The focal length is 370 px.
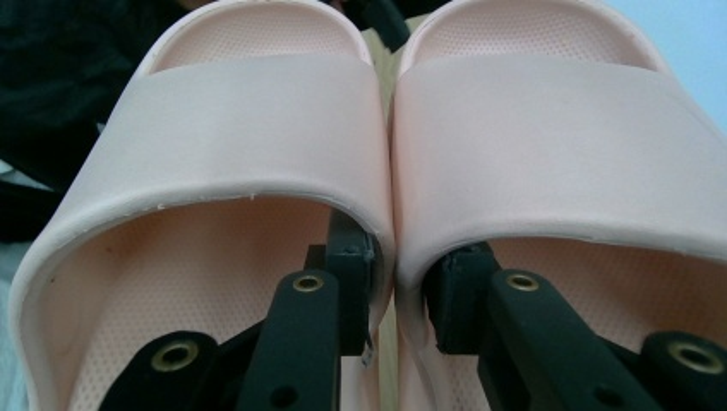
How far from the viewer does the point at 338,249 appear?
0.078 metres

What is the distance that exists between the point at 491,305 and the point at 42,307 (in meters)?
0.103

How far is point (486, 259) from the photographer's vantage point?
0.074m

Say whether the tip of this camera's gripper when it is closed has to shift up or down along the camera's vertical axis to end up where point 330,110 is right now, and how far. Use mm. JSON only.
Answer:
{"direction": "up", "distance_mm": 32}

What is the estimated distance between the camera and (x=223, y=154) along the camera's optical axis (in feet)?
0.279

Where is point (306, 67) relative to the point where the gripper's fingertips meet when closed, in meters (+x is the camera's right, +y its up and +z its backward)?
(-0.026, 0.049, -0.001)

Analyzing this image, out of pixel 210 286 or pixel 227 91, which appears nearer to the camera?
pixel 227 91

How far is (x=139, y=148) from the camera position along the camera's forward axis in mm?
89

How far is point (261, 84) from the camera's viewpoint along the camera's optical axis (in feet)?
0.337

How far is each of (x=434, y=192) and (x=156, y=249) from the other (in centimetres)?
11.3

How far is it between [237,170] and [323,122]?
0.027 metres

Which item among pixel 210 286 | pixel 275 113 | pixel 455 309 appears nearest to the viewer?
pixel 455 309

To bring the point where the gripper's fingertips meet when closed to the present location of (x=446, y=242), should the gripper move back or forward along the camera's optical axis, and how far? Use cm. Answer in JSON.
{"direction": "back", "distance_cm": 3.6}

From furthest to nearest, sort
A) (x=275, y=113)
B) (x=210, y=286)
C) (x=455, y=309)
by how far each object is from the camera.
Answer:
(x=210, y=286)
(x=275, y=113)
(x=455, y=309)

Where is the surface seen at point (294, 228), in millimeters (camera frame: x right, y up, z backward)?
(-30, -10, -162)

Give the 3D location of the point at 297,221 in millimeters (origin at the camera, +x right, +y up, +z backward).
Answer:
(-29, -7, -164)

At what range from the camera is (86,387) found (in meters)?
0.105

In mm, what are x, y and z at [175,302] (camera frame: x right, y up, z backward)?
(-65, -34, -129)

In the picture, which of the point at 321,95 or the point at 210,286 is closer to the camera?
the point at 321,95

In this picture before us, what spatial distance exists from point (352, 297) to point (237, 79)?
7.0 cm

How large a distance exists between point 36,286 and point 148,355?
0.172ft

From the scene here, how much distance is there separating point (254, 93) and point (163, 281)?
0.080 m

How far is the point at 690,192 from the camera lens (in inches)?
2.97

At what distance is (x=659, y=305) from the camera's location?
11.1 cm

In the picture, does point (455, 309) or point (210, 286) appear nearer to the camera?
point (455, 309)

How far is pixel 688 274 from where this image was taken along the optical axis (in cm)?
10.7

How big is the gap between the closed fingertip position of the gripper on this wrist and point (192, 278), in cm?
8.1
